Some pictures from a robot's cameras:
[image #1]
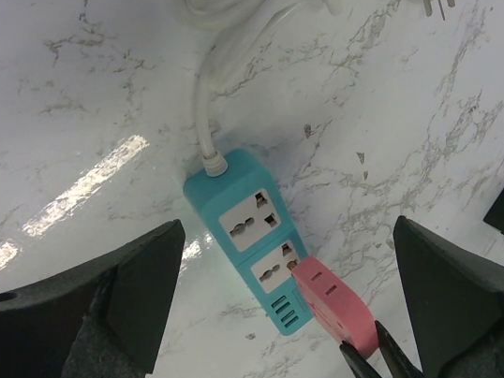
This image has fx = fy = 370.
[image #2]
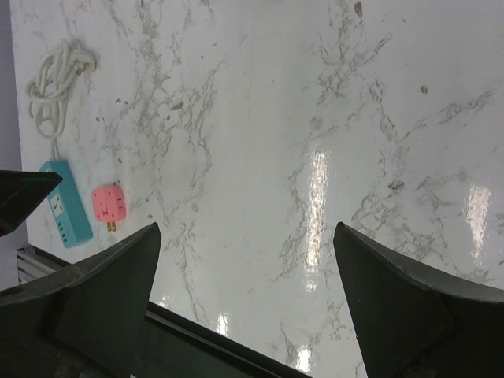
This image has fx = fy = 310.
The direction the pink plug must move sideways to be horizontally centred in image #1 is left.
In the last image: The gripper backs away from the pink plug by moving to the right.
